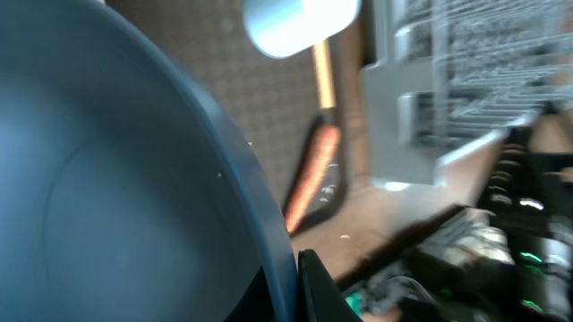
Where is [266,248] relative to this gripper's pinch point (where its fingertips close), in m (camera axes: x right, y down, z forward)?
(-0.004, -0.014, -0.029)

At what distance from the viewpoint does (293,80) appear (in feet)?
1.024

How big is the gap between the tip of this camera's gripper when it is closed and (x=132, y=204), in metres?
0.066

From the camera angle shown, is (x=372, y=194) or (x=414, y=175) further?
(x=372, y=194)

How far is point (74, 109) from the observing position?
0.108 meters

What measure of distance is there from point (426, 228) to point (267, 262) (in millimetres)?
527

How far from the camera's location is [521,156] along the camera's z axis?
0.272 meters

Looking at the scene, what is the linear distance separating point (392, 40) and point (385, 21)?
0.072ft

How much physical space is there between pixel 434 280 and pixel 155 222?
1.356 feet

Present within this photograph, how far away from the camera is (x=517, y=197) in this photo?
272 millimetres

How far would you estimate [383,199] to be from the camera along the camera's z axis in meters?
0.436

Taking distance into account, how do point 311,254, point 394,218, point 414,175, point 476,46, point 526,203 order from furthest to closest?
1. point 476,46
2. point 394,218
3. point 414,175
4. point 526,203
5. point 311,254

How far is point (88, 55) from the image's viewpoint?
94mm

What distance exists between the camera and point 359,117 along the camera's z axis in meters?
0.381

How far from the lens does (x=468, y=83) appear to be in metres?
0.498

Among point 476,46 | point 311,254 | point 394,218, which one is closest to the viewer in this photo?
point 311,254

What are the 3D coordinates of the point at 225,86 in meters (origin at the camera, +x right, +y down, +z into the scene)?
(-0.059, -0.071, 0.271)

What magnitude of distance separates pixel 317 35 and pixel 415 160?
19.1 centimetres

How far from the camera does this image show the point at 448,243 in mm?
494

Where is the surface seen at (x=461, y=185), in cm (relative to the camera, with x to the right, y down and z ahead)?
(33.9, 4.7, 56.5)

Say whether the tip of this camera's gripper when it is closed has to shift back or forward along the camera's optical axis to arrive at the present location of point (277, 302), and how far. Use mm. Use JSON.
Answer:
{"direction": "back", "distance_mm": 32}

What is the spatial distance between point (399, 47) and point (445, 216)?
0.371 m

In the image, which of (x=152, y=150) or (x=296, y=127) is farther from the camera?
(x=296, y=127)

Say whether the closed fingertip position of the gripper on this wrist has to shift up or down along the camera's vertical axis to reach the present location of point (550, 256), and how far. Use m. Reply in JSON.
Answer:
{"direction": "down", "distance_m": 0.056}

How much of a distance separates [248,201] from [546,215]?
31.2cm

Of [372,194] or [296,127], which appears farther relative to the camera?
[372,194]

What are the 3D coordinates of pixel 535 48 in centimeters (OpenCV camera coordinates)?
(50.0, -22.9, 58.1)
